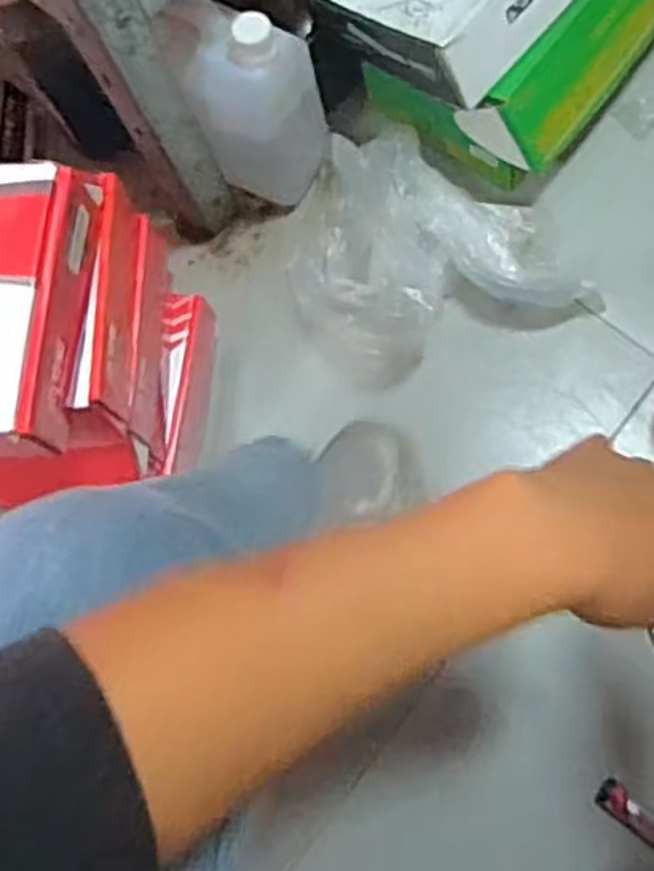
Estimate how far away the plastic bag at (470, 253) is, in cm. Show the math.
Opposite edges: (293, 302), (532, 215)
Real size: about 22.5 cm
Size in the image = sqrt((532 - 293)^2 + (302 - 215)^2) = 254 px
Focal length: about 910 px
Depth = focal length * real size / size in the image = 910 * 22.5 / 254 = 80.6 cm
